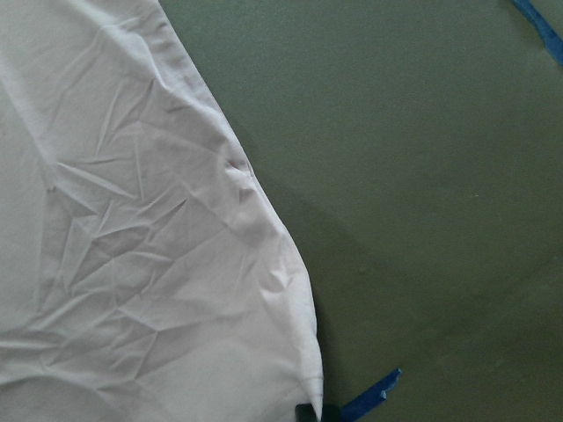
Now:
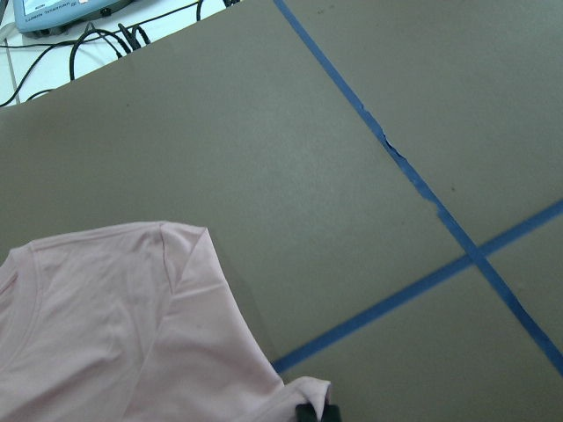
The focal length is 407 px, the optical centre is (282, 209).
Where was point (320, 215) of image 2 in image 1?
out of view
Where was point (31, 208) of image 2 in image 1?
out of view
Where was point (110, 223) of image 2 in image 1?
out of view
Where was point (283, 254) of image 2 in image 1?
out of view
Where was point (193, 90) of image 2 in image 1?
out of view
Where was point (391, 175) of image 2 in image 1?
out of view
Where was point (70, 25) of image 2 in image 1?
out of view
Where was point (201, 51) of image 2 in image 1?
out of view
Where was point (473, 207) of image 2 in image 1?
out of view
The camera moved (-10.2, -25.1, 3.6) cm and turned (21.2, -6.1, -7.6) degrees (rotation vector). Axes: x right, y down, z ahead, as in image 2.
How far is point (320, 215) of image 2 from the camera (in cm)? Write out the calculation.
Match in image 1: out of view, so can't triangulate
Estimated depth ≈ 36.3 cm
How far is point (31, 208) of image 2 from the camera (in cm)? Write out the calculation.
Match in image 1: out of view, so can't triangulate
Estimated depth ≈ 41.3 cm
